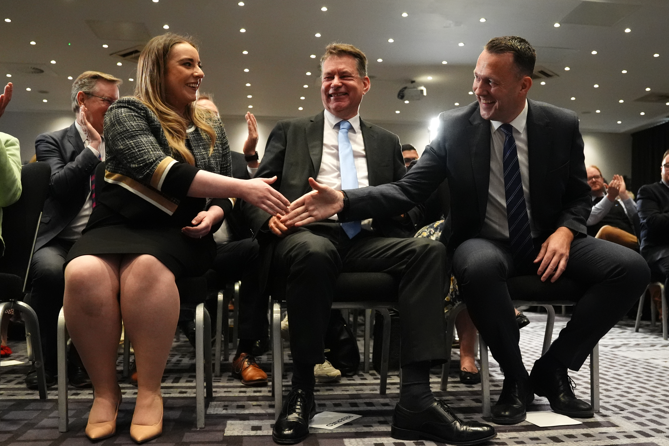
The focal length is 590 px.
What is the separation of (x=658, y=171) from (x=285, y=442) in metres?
14.5

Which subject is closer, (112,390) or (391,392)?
(112,390)

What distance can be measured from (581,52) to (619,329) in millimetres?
6070

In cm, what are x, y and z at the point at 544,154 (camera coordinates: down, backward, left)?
(-23, -196, -72)

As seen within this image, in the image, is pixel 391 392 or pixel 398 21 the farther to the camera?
pixel 398 21

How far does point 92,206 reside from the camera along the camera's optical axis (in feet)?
8.60

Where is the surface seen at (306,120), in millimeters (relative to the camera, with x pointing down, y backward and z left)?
(-385, -2216, 101)

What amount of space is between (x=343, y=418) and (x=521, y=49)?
135 cm

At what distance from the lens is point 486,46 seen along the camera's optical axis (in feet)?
6.65

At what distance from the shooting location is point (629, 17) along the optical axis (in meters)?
7.48

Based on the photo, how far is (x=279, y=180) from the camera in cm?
215

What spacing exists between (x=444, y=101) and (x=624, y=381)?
35.6 feet

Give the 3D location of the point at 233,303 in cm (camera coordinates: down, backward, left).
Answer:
(46, -339, 57)

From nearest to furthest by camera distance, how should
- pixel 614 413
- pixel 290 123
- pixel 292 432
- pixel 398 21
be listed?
pixel 292 432 < pixel 614 413 < pixel 290 123 < pixel 398 21

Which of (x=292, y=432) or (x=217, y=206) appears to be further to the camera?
(x=217, y=206)

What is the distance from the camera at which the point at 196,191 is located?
1719mm

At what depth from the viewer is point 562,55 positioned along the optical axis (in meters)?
9.11

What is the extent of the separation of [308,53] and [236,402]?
809 cm

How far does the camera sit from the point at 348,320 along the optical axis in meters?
4.15

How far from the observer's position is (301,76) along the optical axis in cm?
1068

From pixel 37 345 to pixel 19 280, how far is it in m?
0.25

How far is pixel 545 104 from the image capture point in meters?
2.07

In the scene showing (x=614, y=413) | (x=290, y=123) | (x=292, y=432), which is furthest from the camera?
(x=290, y=123)
